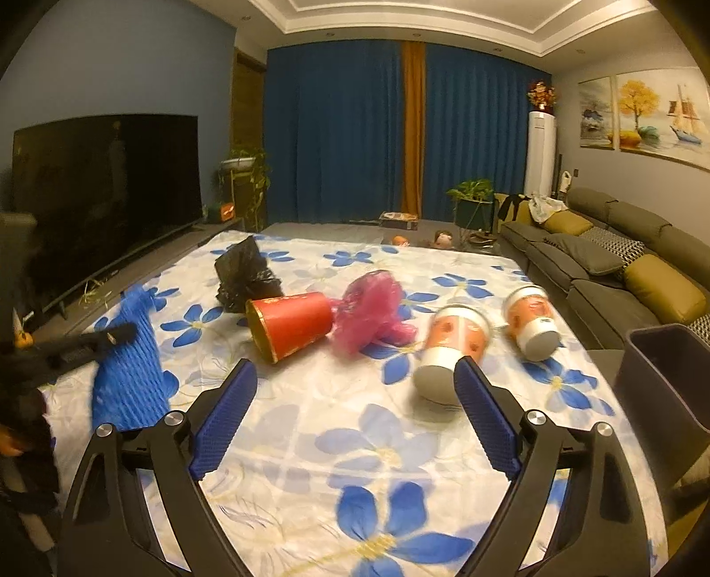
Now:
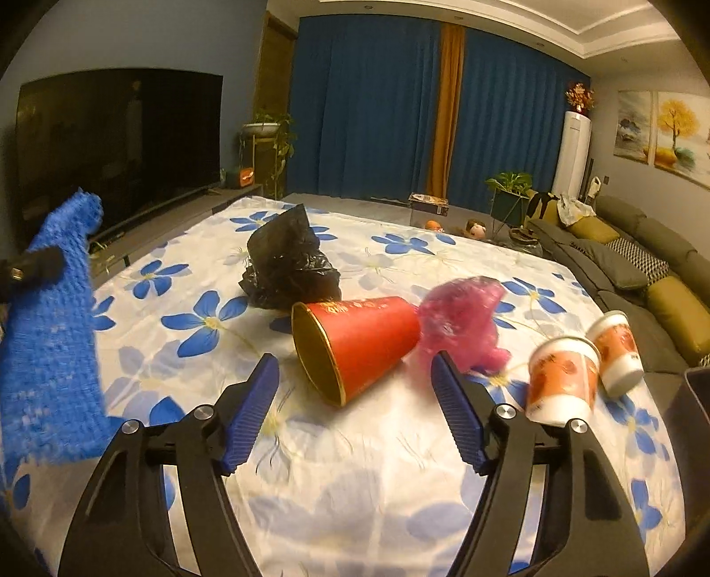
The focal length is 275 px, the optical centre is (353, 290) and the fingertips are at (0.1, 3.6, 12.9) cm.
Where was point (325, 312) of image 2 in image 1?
[263, 303]
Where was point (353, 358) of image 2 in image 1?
[282, 332]
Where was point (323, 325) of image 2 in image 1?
[261, 312]
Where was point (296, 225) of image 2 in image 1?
[248, 251]
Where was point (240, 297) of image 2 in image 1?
[217, 307]
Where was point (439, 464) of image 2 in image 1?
[344, 403]
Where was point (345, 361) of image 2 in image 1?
[276, 334]
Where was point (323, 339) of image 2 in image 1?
[260, 318]
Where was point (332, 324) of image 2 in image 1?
[267, 311]
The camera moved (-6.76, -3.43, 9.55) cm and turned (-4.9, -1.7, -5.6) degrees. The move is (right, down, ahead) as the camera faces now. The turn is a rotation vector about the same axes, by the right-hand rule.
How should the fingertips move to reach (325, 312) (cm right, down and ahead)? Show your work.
Match in image 1: (263, 303)
Lens distortion: too large to triangulate
Depth ≈ 18.5 cm
Right of the camera = (x − centre x) × depth / focal length = (325 − 353) × 18.5 / 275 = -1.9 cm
Down from the camera = (y − centre y) × depth / focal length = (312 − 290) × 18.5 / 275 = 1.5 cm
From the fingertips = (right, down, depth) − fingertips = (-1.9, 1.5, 18.5) − (0.1, 3.6, 12.9) = (-2.0, -2.1, 5.6) cm
If I closed now, would that point be between the fingertips? no
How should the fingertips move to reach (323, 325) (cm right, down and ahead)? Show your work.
Match in image 1: (261, 312)
Lens distortion: too large to triangulate
Depth ≈ 17.3 cm
Right of the camera = (x − centre x) × depth / focal length = (323 − 353) × 17.3 / 275 = -1.9 cm
Down from the camera = (y − centre y) × depth / focal length = (325 − 290) × 17.3 / 275 = 2.2 cm
From the fingertips = (right, down, depth) − fingertips = (-1.9, 2.2, 17.3) − (0.1, 3.6, 12.9) = (-2.0, -1.4, 4.4) cm
If I closed now, would that point be between the fingertips? no
